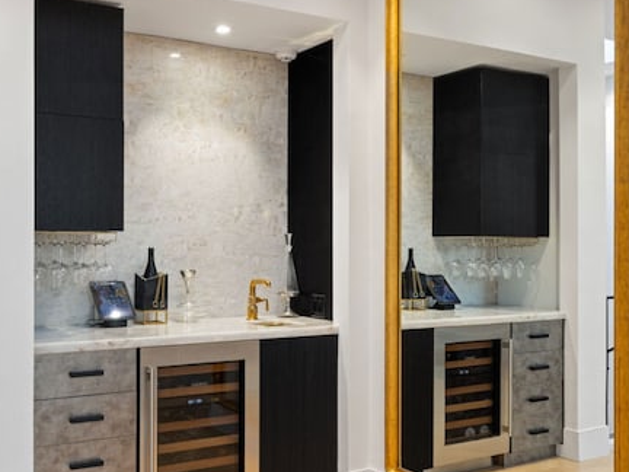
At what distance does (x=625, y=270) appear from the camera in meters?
2.46

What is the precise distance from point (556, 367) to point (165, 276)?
1.83 m

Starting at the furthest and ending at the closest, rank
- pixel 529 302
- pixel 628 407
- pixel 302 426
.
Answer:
pixel 302 426 > pixel 529 302 > pixel 628 407

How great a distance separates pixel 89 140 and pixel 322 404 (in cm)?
165

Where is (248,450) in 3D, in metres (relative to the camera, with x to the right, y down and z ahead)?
(-0.30, 0.98, 3.27)

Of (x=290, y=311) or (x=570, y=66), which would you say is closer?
(x=570, y=66)

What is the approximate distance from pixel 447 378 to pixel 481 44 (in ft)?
4.65

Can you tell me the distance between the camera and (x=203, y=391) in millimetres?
3179

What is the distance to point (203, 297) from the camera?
3839mm

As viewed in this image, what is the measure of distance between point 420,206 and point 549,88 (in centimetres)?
79

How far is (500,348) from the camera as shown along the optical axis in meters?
3.01

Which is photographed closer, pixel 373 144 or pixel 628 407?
pixel 628 407

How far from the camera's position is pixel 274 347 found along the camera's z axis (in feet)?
11.0

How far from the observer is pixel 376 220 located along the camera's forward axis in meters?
3.55

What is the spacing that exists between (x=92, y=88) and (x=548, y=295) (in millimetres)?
2051

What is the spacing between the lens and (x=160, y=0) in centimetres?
318

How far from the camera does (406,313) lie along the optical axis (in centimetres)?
335

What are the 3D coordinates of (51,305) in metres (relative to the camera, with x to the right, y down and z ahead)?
(-1.27, 0.34, 3.41)

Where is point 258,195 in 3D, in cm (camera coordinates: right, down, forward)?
(-31, -22, 402)

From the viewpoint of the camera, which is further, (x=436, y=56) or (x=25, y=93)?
(x=436, y=56)

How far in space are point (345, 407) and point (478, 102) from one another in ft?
5.14

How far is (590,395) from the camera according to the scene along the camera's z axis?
266cm

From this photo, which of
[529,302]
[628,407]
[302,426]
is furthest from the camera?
[302,426]
